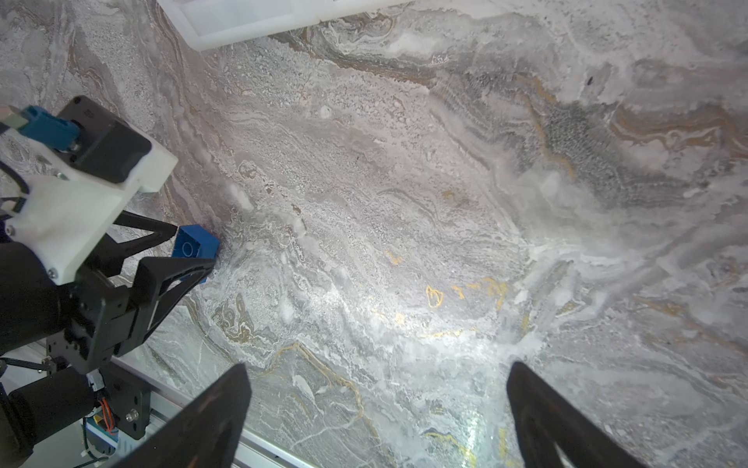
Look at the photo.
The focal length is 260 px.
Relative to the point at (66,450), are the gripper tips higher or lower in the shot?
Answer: higher
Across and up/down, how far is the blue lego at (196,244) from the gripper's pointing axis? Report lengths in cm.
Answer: left by 17.2, down by 4.1
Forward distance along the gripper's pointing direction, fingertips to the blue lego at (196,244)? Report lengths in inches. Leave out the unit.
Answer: 6.3
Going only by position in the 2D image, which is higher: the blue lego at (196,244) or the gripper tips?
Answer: the blue lego at (196,244)
